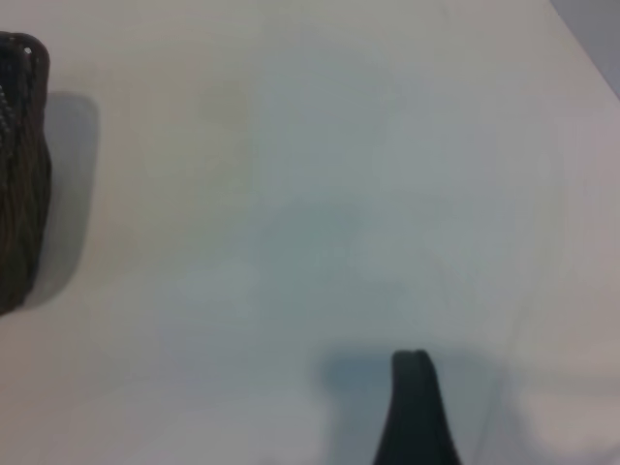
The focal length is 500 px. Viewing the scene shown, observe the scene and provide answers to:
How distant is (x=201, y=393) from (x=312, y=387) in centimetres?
5.1

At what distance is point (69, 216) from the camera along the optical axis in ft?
0.98

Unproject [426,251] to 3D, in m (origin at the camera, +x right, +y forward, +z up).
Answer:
(0.064, 0.280, -0.017)

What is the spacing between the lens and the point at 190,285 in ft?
0.87

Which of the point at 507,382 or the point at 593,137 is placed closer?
the point at 507,382

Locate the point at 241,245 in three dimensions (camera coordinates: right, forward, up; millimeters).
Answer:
(-41, 283, -14)

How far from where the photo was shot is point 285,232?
0.947 feet

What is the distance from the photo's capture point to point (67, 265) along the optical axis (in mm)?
276

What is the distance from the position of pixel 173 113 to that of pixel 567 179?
268 mm

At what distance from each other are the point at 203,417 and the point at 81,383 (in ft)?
0.20

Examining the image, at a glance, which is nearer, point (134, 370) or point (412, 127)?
point (134, 370)

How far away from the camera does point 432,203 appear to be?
0.30 metres

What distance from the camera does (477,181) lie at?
12.39 inches

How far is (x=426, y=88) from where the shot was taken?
1.218 feet

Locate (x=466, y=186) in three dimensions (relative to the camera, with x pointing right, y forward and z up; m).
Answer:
(0.096, 0.312, 0.022)

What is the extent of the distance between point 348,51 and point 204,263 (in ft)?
0.72

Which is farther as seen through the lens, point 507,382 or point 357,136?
point 357,136

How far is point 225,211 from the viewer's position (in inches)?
11.79

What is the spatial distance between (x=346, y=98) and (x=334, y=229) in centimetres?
12.4

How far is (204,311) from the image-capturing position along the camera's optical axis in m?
0.26

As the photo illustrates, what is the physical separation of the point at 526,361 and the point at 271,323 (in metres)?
0.12
